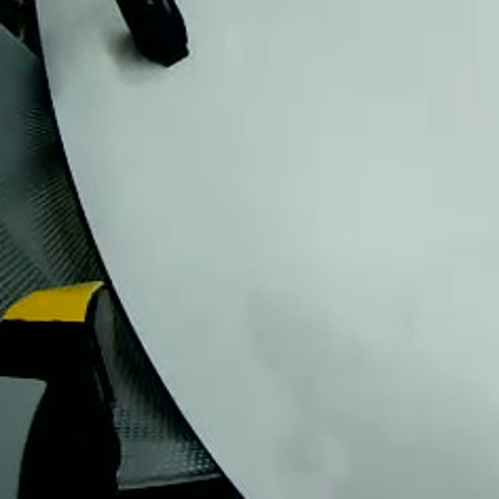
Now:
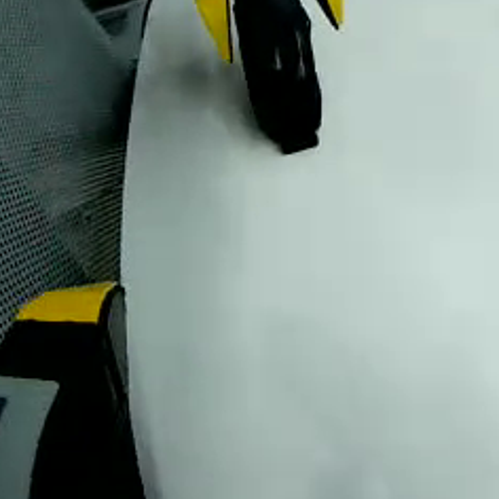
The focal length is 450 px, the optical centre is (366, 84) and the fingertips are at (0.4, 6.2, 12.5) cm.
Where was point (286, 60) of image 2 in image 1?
out of view
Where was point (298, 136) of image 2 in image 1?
[172, 51]
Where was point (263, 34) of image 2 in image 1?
out of view
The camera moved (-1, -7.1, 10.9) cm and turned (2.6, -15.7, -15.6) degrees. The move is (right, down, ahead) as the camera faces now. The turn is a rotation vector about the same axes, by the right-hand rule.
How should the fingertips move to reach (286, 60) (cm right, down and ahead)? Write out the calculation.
In image 1: out of view, so can't triangulate
Depth by eye ≈ 26.6 cm
Right of the camera = (x - centre x) × depth / focal length = (286 - 366) × 26.6 / 450 = -4.7 cm
Down from the camera = (y - centre y) × depth / focal length = (60 - 84) × 26.6 / 450 = -1.4 cm
Offset = (right, down, depth) - fingertips = (-4.7, -1.4, 26.6) - (0.4, 6.2, 12.5) = (-5.1, -7.6, 14.1) cm
Would the fingertips close on that exact spot? no
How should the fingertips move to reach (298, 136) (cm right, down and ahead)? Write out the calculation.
In image 1: (172, 51)
Lens distortion: significant, but it mostly cancels in the depth
With the camera's turn undone = (172, 51) rotated by (-2.6, 15.7, 15.6) degrees = (317, 42)
Parallax in y = 42 - 136 = -94 px
Pixels from centre = 42 - 84 = -42 px
Depth = (focal length × move down - pixels from centre × move ahead) / parallax = (450 × (-7.1) - (-42) × 10.9) / (-94) = (-3195 - (-457.8)) / (-94) = -2737.2 / (-94) = 29.1 cm
Right of the camera = (x - centre x) × depth / focal length = (298 - 366) × 29.1 / 450 = -4.4 cm
Down from the camera = (y - centre y) × depth / focal length = (136 - 84) × 29.1 / 450 = 3.4 cm
Offset = (right, down, depth) - fingertips = (-4.4, 3.4, 29.1) - (0.4, 6.2, 12.5) = (-4.8, -2.8, 16.6) cm
Would the fingertips close on that exact spot? no
